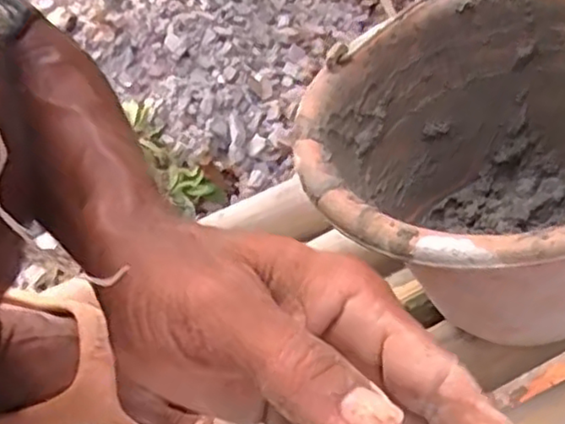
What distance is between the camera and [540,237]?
0.903 feet

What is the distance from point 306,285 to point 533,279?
0.18 metres

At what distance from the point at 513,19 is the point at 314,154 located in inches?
7.31

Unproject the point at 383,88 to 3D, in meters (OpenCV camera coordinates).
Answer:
(0.070, -0.084, 0.446)

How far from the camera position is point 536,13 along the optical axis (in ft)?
1.43

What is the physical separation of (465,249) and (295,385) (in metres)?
0.14

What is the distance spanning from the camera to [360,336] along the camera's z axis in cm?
19.7

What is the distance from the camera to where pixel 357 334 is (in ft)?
0.65

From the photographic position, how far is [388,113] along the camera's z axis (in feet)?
1.48

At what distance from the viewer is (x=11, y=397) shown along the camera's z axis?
0.45 m

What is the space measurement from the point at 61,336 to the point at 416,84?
0.30 m

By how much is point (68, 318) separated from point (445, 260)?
1.060ft

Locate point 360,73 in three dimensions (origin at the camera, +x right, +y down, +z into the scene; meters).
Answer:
(0.055, -0.091, 0.443)

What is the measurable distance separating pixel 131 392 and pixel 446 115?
29.0 cm

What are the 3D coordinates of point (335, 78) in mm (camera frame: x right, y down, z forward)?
(37, -85, 431)

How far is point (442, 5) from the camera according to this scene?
44.2cm

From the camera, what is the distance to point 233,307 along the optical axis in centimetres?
18.8

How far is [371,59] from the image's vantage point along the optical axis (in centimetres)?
44.7
